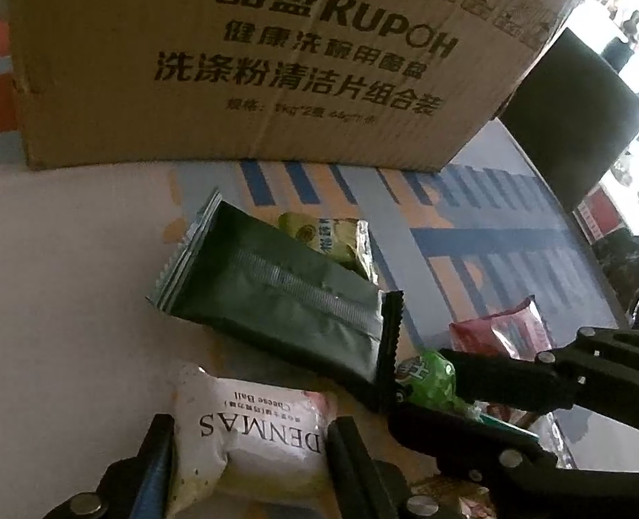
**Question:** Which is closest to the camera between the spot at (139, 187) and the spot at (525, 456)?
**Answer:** the spot at (525, 456)

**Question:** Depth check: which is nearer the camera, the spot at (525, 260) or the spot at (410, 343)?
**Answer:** the spot at (410, 343)

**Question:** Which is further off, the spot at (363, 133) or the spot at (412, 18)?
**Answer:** the spot at (363, 133)

